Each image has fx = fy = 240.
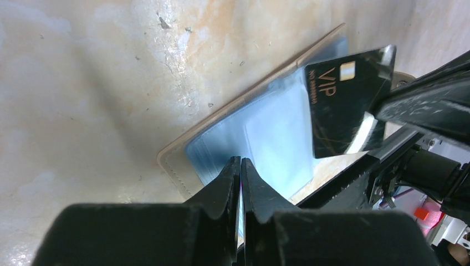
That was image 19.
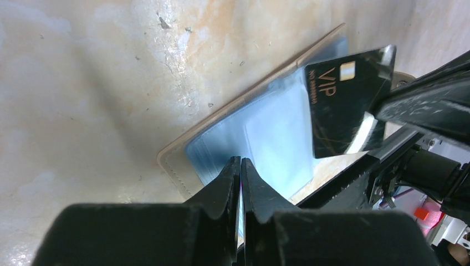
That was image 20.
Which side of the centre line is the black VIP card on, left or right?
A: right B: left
A: right
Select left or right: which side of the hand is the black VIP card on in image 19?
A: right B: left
A: right
